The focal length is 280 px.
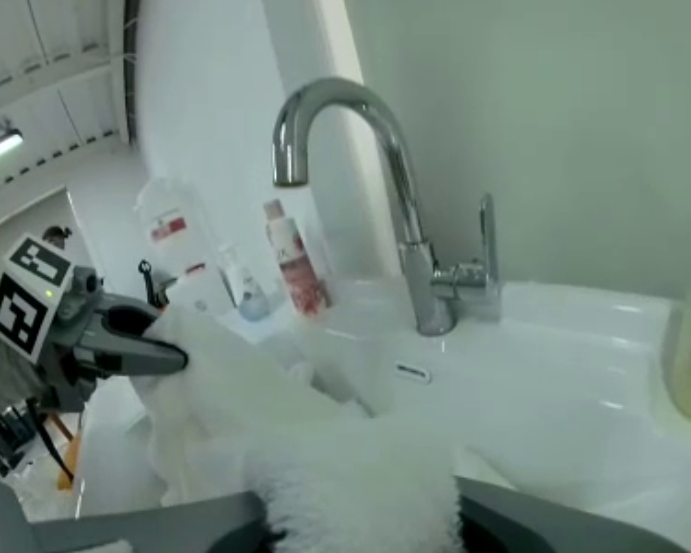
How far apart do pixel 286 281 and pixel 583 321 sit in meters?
0.453

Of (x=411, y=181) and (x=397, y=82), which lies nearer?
(x=411, y=181)

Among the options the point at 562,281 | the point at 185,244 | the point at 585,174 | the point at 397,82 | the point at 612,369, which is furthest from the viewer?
the point at 185,244

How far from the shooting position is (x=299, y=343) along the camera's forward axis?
46.7cm

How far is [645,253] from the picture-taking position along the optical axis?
238 millimetres

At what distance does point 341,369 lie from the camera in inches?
15.16

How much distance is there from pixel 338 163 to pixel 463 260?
299mm

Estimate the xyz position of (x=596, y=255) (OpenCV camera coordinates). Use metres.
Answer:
(0.342, -0.046, 0.296)

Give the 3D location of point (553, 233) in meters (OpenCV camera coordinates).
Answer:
(0.297, -0.075, 0.339)

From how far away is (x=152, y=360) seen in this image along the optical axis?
22.3 cm

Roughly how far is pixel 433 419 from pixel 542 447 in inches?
4.58

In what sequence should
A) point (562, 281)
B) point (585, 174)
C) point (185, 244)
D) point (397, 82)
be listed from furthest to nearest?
point (185, 244), point (397, 82), point (562, 281), point (585, 174)

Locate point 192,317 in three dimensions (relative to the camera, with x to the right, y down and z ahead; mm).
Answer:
(-156, 37, 270)

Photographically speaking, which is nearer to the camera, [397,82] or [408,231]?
[408,231]

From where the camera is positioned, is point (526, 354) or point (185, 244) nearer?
point (526, 354)

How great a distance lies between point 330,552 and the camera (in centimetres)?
5.6

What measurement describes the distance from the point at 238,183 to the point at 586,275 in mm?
843

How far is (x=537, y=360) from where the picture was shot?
20.6 cm

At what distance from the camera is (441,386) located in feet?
0.829

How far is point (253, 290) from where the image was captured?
58.8 cm

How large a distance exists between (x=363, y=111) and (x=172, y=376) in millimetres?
287

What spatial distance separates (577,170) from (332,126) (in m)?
0.421

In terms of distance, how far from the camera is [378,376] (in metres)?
0.325
